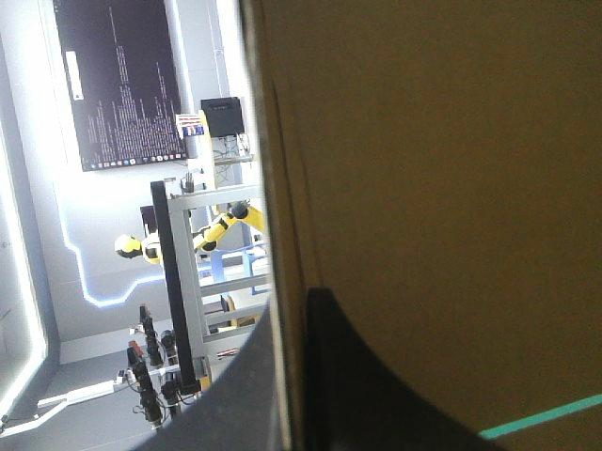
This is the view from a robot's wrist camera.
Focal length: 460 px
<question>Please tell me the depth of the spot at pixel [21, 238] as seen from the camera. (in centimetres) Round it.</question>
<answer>approximately 409 centimetres</answer>
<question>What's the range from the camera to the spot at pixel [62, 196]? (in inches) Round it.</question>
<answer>approximately 171 inches</answer>
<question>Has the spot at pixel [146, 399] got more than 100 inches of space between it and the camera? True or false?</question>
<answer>false</answer>
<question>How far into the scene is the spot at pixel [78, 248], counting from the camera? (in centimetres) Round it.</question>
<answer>approximately 443 centimetres</answer>
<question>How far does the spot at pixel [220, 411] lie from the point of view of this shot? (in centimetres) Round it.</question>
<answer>approximately 7 centimetres</answer>
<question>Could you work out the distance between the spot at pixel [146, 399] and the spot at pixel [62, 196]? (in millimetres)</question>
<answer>approximately 3304 millimetres</answer>
